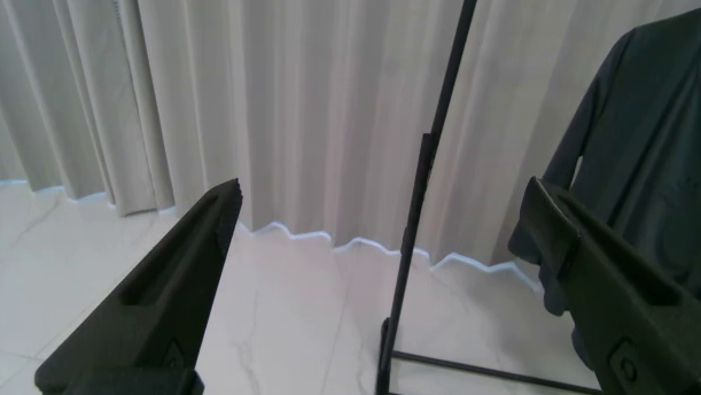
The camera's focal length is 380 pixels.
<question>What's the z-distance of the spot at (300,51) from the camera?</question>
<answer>Approx. 4.1ft</answer>
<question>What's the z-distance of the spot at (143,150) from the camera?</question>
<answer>Approx. 5.0ft</answer>
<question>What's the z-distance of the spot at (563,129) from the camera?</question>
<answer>Approx. 4.0ft</answer>
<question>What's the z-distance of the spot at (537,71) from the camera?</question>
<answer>Approx. 3.8ft</answer>
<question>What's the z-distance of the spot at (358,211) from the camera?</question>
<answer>Approx. 5.1ft</answer>
